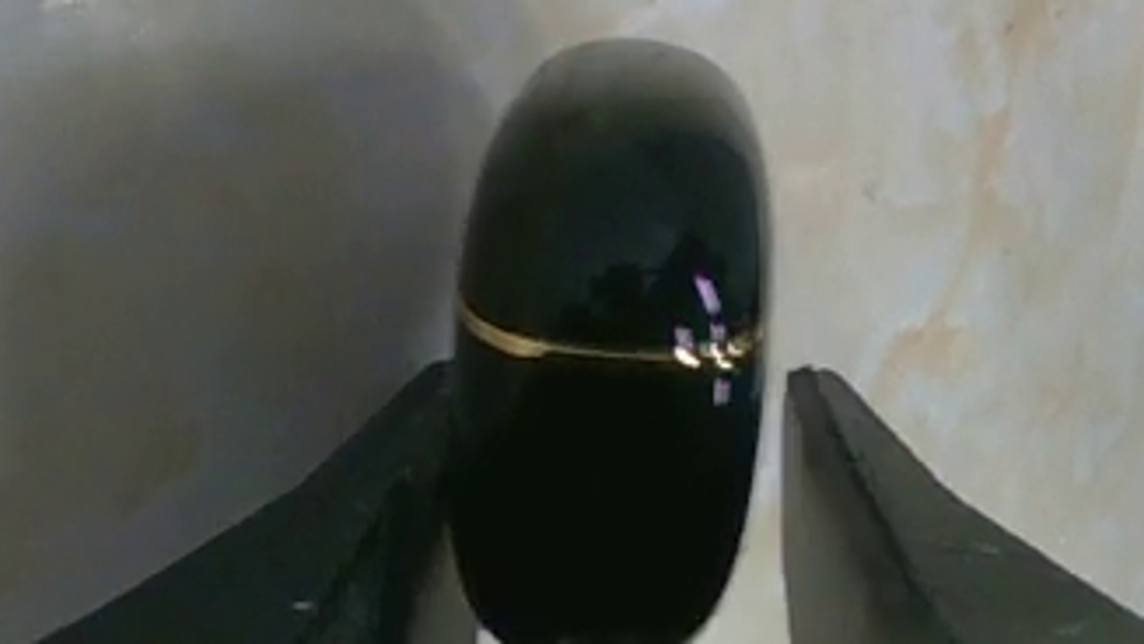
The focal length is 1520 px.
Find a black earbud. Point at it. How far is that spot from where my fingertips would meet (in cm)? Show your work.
Where the fingertips would meet: pixel (619, 406), depth ≈ 14.9 cm
Black earbud: pixel (610, 369), depth ≈ 10.0 cm
Ahead = object depth - fingertip depth = 10.0 - 14.9 = -4.9 cm
Right of the fingertips ≈ -0.1 cm
Down from the fingertips ≈ -0.9 cm
Total distance = √(ahead² + right² + down²) = √((-4.9)² + (-0.1)² + (-0.9)²) = 5.0 cm
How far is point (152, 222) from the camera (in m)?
0.13
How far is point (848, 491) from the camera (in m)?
0.11
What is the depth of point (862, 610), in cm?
9.5
